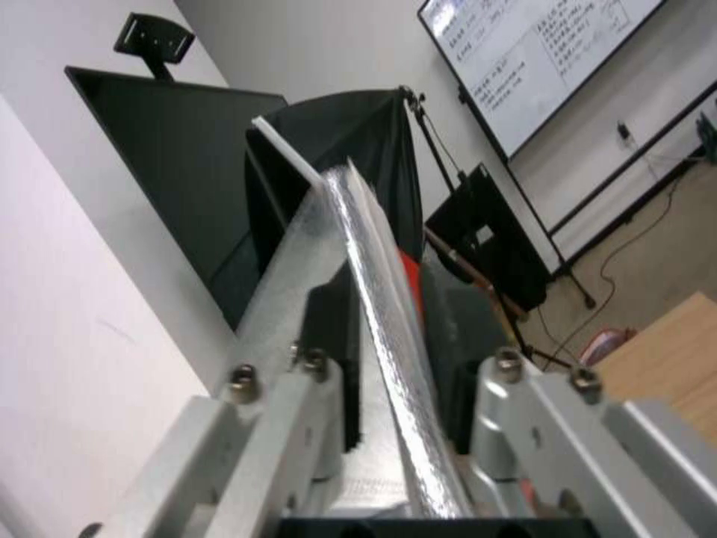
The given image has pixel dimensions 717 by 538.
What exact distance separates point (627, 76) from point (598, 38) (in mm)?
435

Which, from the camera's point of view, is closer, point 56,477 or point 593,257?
point 56,477

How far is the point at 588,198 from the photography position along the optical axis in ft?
7.749

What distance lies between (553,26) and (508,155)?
0.550m

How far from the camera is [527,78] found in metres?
2.049

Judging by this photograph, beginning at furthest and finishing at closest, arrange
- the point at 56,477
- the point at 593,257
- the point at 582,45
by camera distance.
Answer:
the point at 593,257 → the point at 582,45 → the point at 56,477

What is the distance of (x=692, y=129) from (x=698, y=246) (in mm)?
608

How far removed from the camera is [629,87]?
7.158ft

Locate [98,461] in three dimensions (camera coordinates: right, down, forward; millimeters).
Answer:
(-736, 395, 994)

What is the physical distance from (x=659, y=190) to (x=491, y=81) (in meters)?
1.239

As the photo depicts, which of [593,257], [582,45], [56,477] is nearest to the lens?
[56,477]

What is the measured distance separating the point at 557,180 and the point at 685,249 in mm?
733

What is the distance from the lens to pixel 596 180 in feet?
7.681

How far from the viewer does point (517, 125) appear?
6.952ft

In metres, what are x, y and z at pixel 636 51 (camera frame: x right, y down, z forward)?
(1.632, -0.988, 2.133)

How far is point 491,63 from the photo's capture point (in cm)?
208.6

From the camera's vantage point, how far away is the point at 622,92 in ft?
7.203

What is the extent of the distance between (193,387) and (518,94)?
80.57 inches

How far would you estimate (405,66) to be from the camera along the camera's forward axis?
232.0 centimetres

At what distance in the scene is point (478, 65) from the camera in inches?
83.03

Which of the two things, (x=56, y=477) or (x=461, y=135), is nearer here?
(x=56, y=477)

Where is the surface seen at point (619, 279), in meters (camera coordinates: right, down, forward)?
(1.583, 0.035, 2.211)

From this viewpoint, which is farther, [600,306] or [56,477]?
[600,306]
